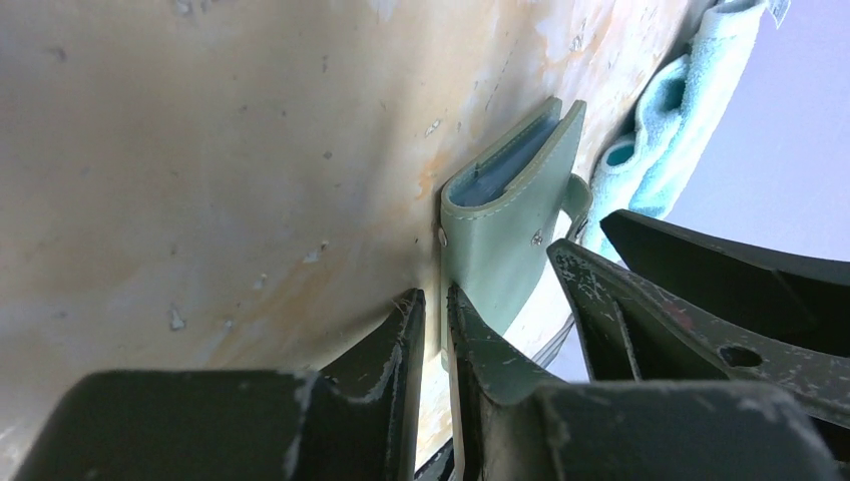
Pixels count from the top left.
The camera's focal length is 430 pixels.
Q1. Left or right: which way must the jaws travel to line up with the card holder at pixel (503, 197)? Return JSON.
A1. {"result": "right"}

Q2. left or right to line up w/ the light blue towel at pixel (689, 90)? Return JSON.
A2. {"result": "right"}

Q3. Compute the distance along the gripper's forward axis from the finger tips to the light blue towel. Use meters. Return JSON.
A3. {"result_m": 0.20}

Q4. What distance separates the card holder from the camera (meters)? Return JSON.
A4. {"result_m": 0.13}

